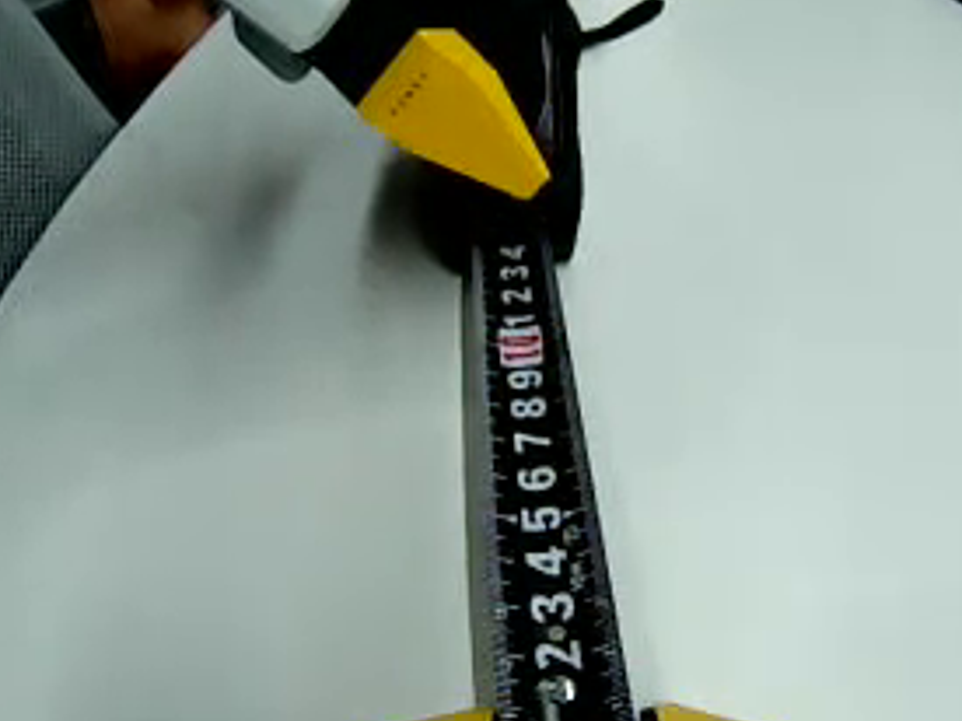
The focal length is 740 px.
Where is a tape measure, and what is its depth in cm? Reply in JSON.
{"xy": [554, 663], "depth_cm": 11.6}
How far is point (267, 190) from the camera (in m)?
0.257
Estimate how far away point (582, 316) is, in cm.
20.4
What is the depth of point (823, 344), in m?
0.196
